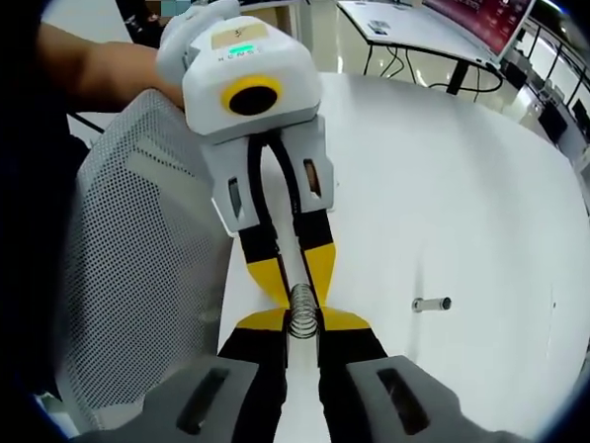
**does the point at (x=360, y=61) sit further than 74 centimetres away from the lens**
yes

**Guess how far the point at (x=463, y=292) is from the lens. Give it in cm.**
That's 17.8 centimetres.

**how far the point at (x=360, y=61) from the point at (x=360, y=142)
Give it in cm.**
I'd say 219.7 centimetres.

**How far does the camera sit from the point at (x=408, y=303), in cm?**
Around 18.6 centimetres.

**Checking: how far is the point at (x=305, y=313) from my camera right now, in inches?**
The depth is 4.5 inches.

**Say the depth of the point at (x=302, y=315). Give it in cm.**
It's about 11.3 centimetres away.

